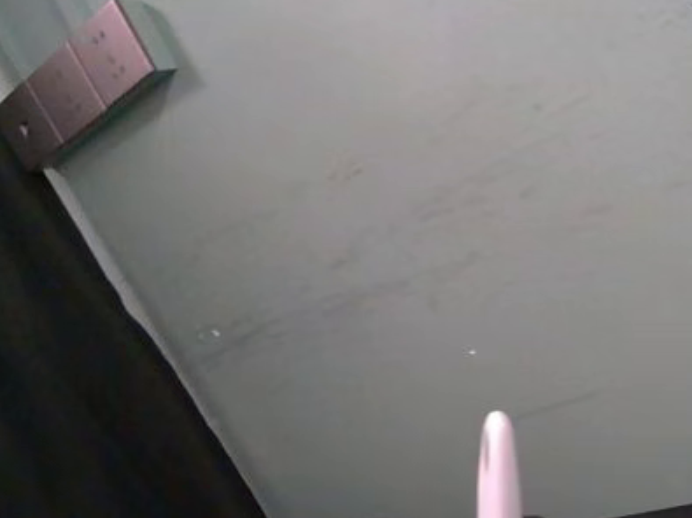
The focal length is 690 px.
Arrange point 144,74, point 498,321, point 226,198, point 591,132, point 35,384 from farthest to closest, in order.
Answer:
1. point 35,384
2. point 226,198
3. point 144,74
4. point 498,321
5. point 591,132

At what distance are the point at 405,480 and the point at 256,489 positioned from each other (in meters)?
0.248

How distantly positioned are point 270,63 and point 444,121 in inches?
8.24

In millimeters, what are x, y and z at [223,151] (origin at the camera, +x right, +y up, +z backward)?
(-145, 128, -848)

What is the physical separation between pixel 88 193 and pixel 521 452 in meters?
0.661

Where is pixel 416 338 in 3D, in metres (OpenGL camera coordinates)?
(0.084, -0.095, -0.810)

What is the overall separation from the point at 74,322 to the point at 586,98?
702 mm

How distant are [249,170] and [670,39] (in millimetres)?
477

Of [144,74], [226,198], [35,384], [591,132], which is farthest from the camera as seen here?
[35,384]

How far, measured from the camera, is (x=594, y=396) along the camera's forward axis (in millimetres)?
733

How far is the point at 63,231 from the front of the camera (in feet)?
3.156

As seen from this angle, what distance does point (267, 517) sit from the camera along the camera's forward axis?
0.990 m

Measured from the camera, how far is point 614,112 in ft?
2.100

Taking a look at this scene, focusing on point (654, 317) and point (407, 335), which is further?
point (407, 335)

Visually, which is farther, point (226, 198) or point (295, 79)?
point (226, 198)

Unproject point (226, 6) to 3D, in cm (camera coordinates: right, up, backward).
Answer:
(-13.0, 27.9, -78.5)

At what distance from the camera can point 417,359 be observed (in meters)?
0.818

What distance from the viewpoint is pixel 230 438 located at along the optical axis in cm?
100.2

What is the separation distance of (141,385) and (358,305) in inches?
13.23

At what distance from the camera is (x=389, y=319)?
2.686 ft

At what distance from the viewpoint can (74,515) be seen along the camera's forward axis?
917 millimetres

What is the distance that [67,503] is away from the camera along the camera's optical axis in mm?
916

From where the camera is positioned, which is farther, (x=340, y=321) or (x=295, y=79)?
(x=340, y=321)
